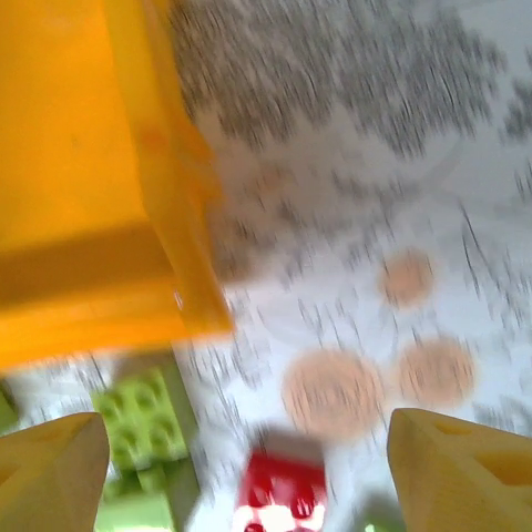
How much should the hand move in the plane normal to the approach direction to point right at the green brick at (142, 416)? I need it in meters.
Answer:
left 0.039 m; down 0.051 m
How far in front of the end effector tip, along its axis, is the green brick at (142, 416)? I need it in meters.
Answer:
0.057 m
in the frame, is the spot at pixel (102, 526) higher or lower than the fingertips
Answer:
lower
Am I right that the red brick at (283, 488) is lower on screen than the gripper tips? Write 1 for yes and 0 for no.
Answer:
1
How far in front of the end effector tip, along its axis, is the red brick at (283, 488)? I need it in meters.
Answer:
0.039 m
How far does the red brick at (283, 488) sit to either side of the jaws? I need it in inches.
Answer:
right 0.6 in
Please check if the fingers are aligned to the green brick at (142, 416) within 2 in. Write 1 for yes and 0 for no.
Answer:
0
